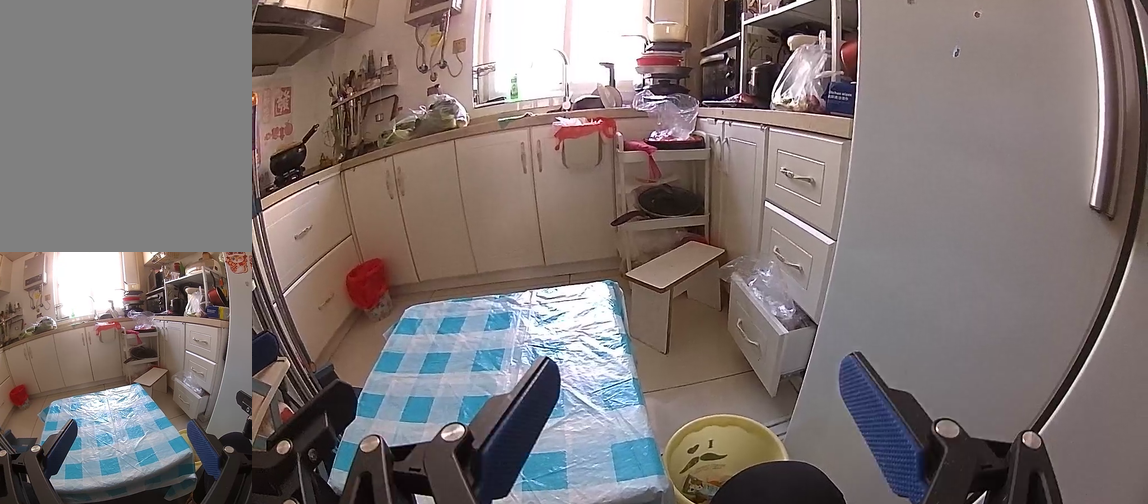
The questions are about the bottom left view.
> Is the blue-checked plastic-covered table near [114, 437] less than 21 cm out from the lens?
no
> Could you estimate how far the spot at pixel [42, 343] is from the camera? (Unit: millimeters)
around 1299 mm
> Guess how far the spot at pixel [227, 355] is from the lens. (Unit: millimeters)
around 466 mm
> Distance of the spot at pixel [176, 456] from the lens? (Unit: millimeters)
around 325 mm
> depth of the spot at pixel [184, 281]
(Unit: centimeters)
around 104.4 cm
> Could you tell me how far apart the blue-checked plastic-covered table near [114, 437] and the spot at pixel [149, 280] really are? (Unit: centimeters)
around 205.4 cm
